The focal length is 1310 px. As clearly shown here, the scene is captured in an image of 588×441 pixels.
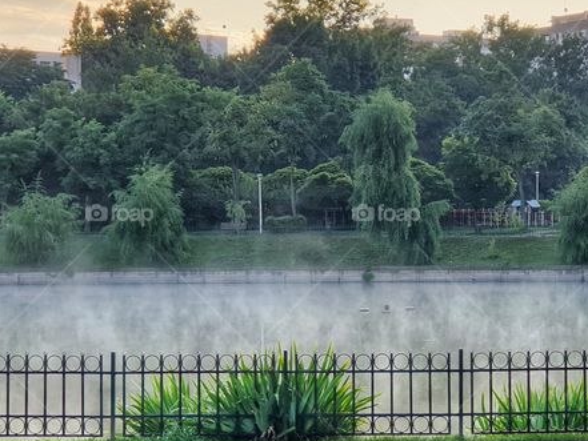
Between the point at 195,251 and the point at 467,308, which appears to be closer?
the point at 467,308

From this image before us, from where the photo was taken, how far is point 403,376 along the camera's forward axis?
32.6 m

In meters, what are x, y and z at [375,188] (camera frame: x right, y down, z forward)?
(4.69, -1.83, 75.22)

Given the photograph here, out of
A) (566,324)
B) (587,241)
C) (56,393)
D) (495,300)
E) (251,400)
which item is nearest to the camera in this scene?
(251,400)

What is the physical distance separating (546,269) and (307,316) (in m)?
23.6

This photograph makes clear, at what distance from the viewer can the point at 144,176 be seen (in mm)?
78201

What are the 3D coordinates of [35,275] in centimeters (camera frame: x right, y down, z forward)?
(-1426, 305, 7282)

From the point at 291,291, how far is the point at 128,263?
13.1 m

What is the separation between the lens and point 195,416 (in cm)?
1711

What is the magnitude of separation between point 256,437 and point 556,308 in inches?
1522

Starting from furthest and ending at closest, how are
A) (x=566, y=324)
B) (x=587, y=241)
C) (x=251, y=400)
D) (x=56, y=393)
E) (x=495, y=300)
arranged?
1. (x=587, y=241)
2. (x=495, y=300)
3. (x=566, y=324)
4. (x=56, y=393)
5. (x=251, y=400)

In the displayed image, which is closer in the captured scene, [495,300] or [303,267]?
[495,300]

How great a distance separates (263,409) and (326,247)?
61.8 meters

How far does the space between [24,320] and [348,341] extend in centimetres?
1602

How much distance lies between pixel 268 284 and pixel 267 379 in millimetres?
53844

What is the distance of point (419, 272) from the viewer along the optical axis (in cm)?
7282

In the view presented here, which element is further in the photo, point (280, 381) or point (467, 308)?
point (467, 308)

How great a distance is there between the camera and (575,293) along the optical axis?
201ft

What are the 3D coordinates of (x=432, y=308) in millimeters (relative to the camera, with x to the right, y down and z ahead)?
(5805, 3681, 54342)

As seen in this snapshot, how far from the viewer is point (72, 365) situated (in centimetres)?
3738

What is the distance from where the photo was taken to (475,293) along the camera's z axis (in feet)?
204

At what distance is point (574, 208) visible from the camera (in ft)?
232

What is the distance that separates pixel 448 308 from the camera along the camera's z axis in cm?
5403
